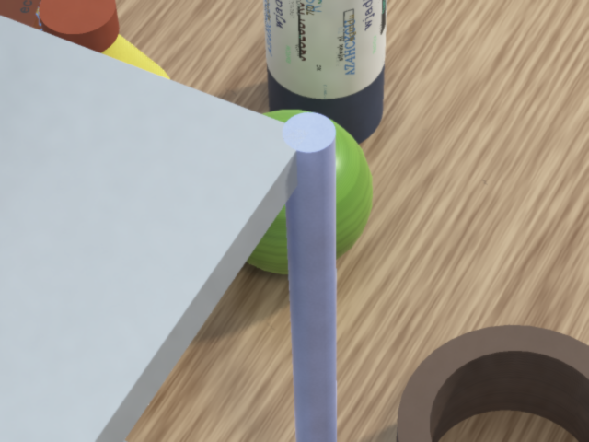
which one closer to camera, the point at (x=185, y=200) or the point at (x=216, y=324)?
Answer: The point at (x=185, y=200)
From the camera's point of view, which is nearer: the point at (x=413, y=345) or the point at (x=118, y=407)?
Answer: The point at (x=118, y=407)
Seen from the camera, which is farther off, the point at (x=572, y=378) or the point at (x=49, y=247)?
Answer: The point at (x=572, y=378)
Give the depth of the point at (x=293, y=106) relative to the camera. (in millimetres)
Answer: Approx. 789 millimeters
